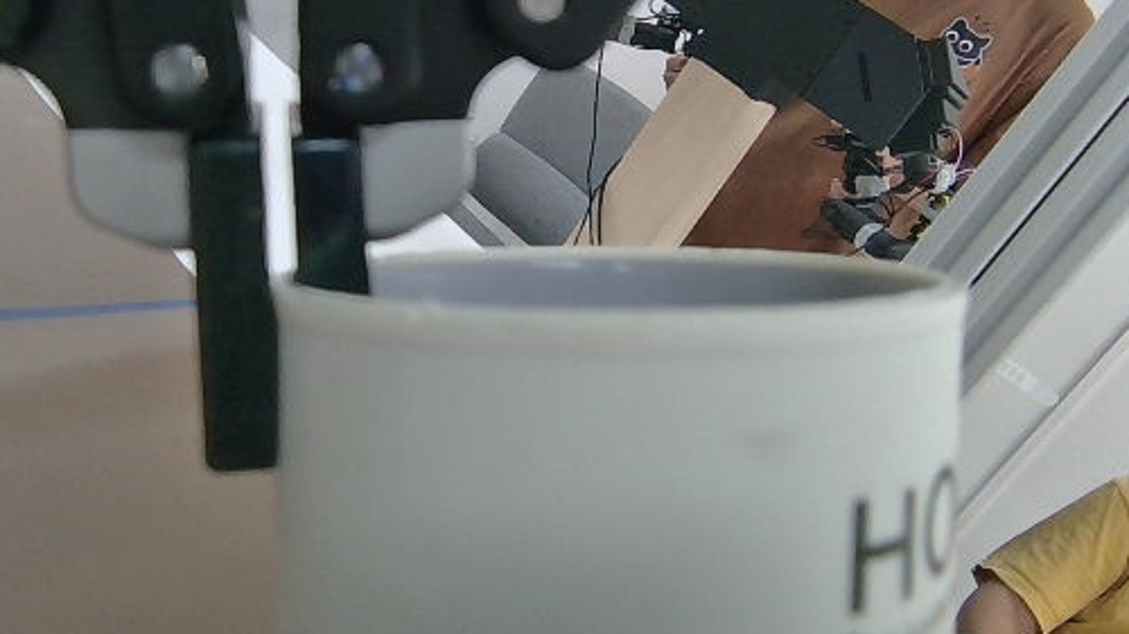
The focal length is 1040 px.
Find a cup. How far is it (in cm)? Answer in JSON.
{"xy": [619, 502], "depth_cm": 10.0}
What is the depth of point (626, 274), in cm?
17.9
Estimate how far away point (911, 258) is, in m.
0.484
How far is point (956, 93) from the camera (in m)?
1.120
